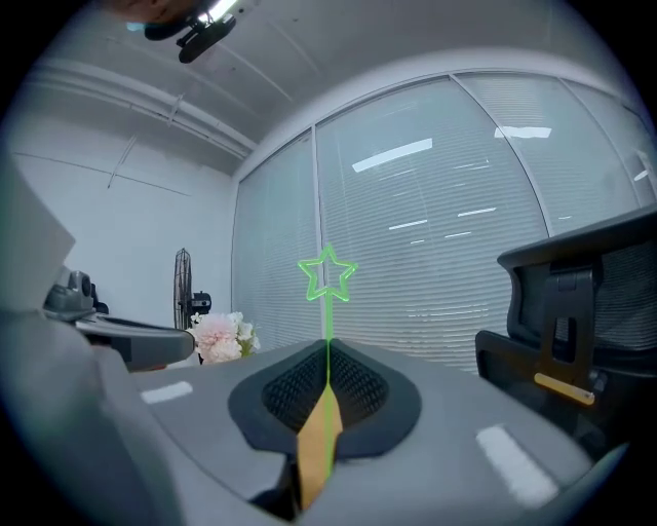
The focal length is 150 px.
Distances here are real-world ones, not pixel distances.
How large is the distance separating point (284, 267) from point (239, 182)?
1.359 metres

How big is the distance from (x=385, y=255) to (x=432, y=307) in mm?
303

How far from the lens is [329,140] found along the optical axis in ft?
3.073

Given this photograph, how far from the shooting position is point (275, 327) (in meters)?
1.017

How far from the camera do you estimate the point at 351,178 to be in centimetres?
81.5

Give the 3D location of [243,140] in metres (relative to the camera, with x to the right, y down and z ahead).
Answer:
(-0.982, -1.416, 1.391)

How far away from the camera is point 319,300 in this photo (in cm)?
84.1

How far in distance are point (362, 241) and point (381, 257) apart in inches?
4.75

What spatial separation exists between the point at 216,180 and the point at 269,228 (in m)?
1.290

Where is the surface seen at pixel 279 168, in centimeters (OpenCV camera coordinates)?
(-42.1, -80.4, 118.6)

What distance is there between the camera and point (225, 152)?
1.694 m

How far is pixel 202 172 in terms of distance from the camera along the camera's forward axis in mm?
1433

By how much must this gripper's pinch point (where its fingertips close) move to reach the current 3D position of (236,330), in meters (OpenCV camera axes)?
(-0.138, 0.053, 0.106)

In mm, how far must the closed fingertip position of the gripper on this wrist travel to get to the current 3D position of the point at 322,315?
752

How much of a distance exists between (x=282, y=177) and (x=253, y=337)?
125.1cm

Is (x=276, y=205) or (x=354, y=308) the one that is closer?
(x=354, y=308)

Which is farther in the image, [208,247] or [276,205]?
[208,247]

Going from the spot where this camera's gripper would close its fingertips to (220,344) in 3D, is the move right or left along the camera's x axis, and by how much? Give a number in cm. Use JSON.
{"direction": "left", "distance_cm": 14.3}

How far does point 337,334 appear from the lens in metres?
0.767

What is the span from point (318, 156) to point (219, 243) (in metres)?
1.355

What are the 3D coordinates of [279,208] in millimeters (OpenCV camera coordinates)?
(-371, -413, 1113)

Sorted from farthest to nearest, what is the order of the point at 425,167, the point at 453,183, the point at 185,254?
the point at 185,254
the point at 425,167
the point at 453,183

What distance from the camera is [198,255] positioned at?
1311 millimetres

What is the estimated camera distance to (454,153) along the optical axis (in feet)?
1.735

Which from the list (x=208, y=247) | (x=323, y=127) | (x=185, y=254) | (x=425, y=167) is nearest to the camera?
(x=425, y=167)

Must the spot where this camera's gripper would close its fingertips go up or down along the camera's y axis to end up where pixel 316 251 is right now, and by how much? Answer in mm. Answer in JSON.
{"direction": "up", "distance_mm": 119}

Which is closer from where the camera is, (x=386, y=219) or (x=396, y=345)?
(x=396, y=345)
